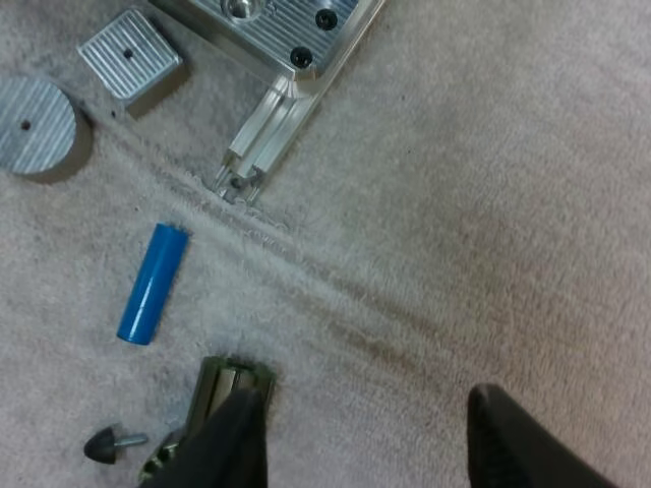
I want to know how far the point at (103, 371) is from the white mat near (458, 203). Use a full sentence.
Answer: The vector from the point at (103, 371) to the white mat near (458, 203) has a length of 8.7 inches.
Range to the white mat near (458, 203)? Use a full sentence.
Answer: The image puts the white mat near (458, 203) at a depth of 14.2 inches.
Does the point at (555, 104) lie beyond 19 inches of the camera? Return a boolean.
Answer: false
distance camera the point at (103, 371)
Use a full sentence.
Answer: In camera coordinates, the point at (103, 371) has a depth of 13.4 inches.
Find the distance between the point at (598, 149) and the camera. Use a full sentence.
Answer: Relative to the camera, the point at (598, 149) sits at a depth of 14.5 inches.
